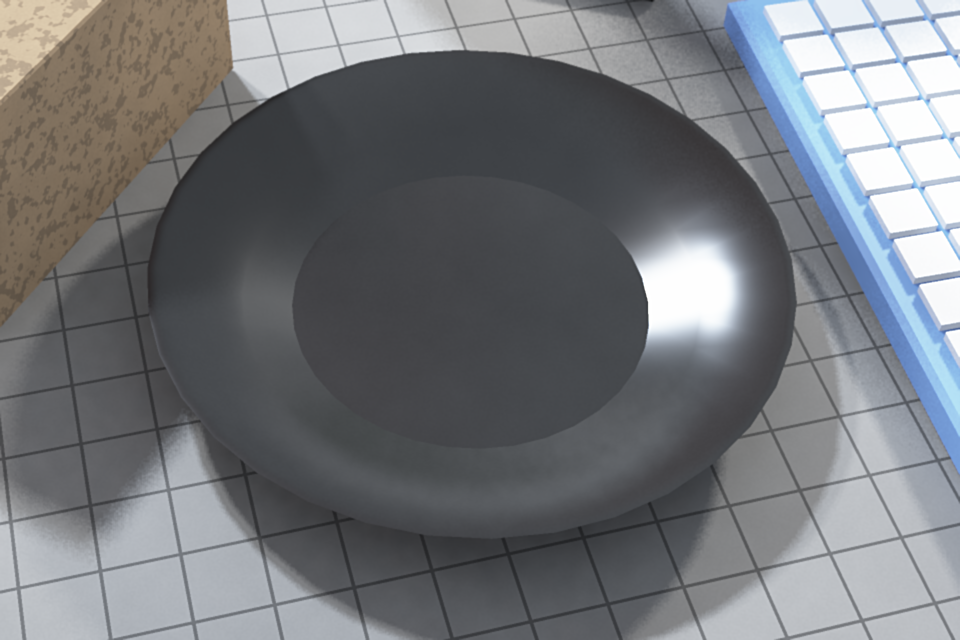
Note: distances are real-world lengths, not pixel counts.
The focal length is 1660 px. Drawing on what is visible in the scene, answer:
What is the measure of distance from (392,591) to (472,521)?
0.031 meters

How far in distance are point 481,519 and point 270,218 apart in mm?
133

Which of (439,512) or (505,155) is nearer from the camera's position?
(439,512)

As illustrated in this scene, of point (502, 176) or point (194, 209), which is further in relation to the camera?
point (502, 176)

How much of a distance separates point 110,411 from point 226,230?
0.221 feet

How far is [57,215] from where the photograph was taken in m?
0.503

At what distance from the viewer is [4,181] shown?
46.9 cm

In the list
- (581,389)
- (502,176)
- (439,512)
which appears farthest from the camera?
(502,176)

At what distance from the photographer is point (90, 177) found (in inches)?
20.17

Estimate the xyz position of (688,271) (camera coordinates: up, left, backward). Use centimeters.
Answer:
(1.5, -6.4, -51.0)

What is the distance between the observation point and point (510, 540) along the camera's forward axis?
45.6 cm

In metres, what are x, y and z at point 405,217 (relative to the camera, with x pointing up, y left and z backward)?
(0.033, 0.024, -0.527)

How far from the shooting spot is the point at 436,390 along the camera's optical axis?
1.586ft

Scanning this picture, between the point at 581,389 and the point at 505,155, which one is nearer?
the point at 581,389

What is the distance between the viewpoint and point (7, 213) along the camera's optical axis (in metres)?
0.477

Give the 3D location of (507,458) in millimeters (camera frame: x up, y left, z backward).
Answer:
(-39, -8, -466)

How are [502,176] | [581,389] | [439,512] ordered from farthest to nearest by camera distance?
[502,176] > [581,389] > [439,512]

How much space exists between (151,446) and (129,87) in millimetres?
117

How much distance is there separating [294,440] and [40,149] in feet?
0.377

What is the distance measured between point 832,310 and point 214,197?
19.5 centimetres

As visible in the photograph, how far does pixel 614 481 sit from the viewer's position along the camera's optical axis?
0.449 m

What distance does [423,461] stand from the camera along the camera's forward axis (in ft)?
1.517

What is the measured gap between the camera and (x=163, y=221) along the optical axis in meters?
0.498
